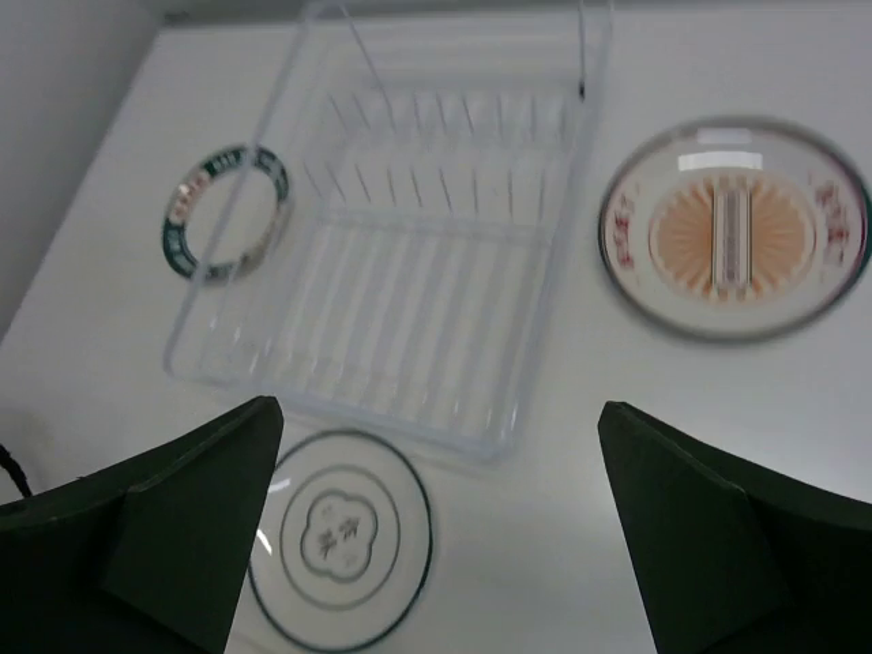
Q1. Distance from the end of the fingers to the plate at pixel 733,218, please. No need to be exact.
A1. 40 cm

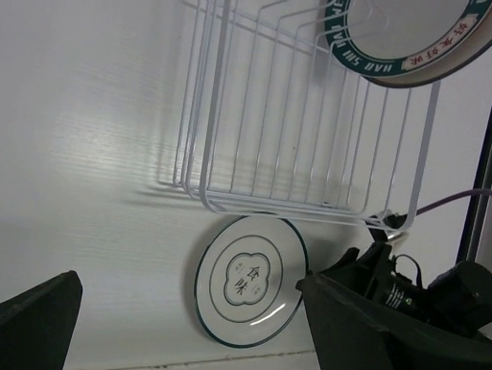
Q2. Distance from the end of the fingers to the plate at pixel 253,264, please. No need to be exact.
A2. 35 cm

